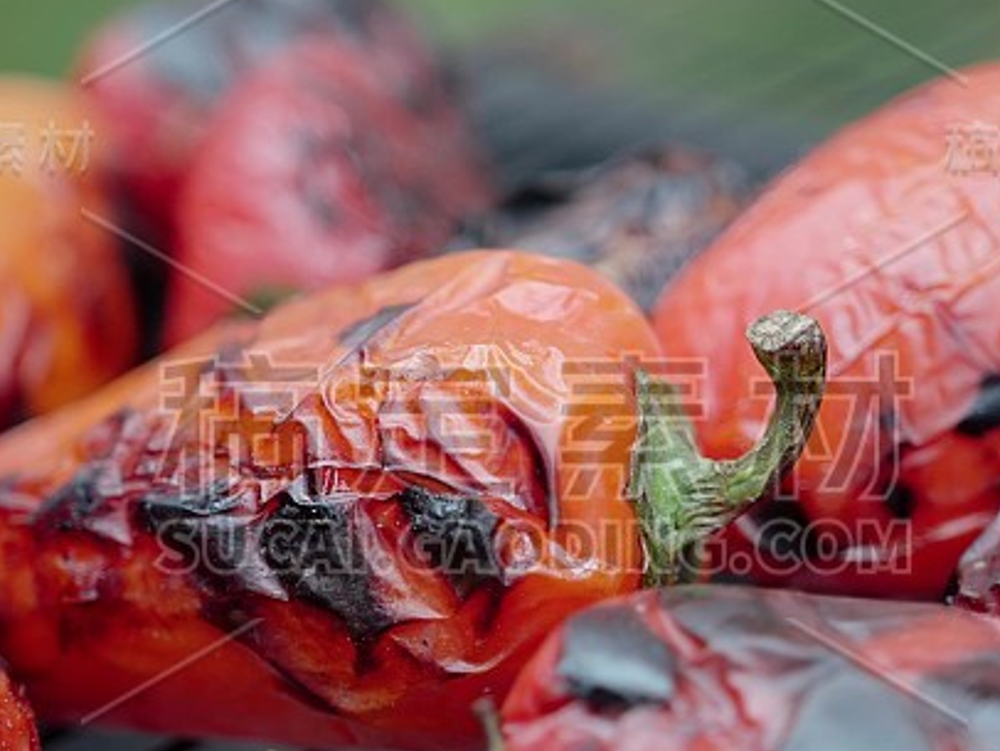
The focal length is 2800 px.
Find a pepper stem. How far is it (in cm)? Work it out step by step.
Pixel: (703, 481)
Edge pixels: (646, 582), (816, 321)
Span in pixels = √((816 − 646)² + (582 − 321)²) = 311 px
Physical span ≈ 3.9 cm
Depth = focal length × physical span / span in pixels = 2800 × 3.9 / 311 = 35.1 cm
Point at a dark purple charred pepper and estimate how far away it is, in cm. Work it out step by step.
Pixel: (624, 215)
Edge pixels: (466, 237), (750, 198)
Span in pixels = √((750 − 466)² + (237 − 198)²) = 287 px
Physical span ≈ 4.4 cm
Depth = focal length × physical span / span in pixels = 2800 × 4.4 / 287 = 42.9 cm
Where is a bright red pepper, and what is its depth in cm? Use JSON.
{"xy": [338, 510], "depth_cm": 34.8}
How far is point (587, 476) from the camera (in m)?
0.349
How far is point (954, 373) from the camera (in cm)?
36.5
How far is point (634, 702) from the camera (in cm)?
29.9
